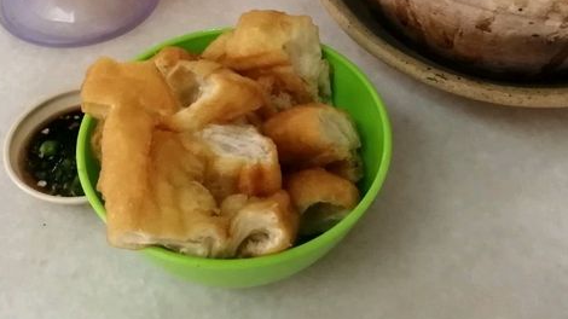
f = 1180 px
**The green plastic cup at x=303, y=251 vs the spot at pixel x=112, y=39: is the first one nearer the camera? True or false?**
True.

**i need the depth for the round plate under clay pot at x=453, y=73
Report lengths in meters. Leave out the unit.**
0.53

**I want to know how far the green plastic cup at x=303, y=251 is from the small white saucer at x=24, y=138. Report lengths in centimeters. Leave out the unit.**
14

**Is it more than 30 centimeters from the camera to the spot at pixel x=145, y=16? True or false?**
True.

